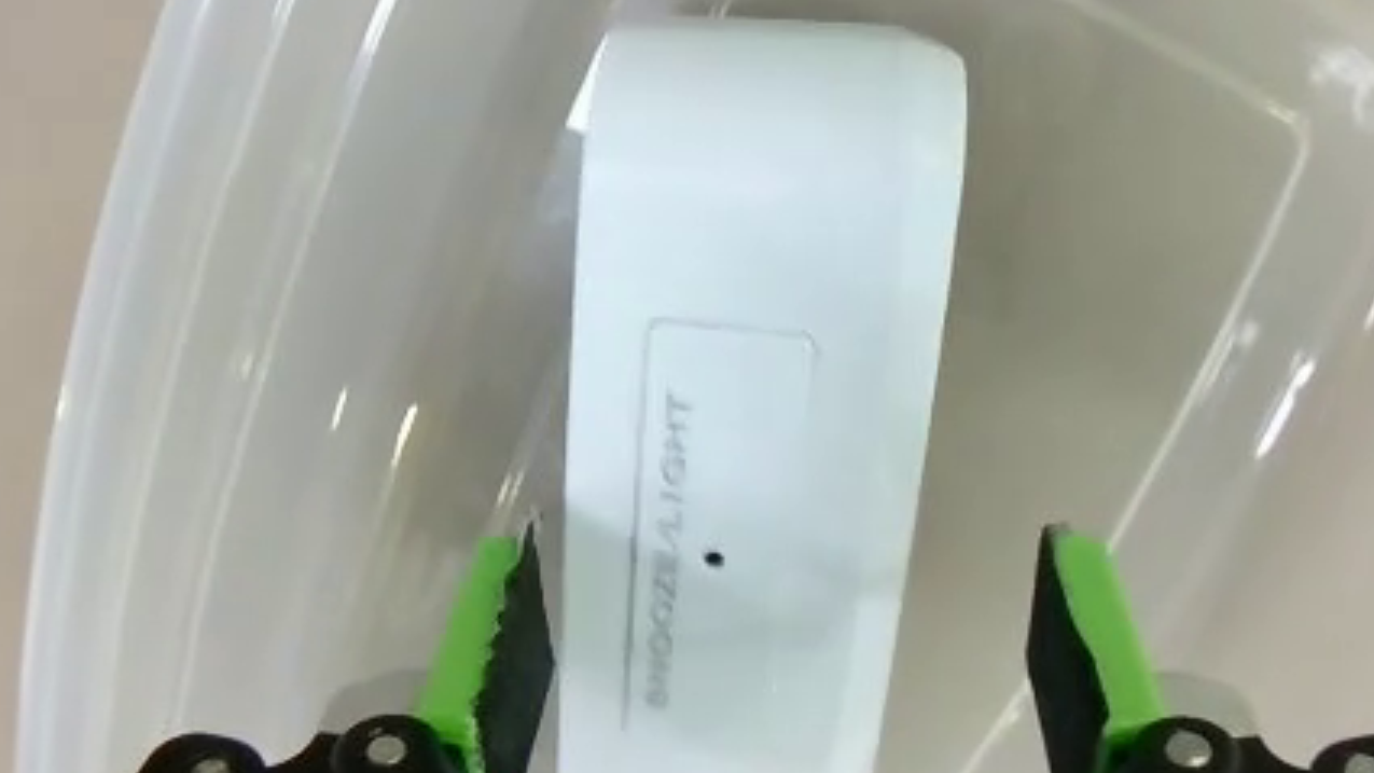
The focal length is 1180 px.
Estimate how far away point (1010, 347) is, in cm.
22.0
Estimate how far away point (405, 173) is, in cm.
22.0
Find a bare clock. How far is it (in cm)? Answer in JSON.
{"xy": [741, 457], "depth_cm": 15.1}
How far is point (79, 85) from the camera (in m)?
0.218
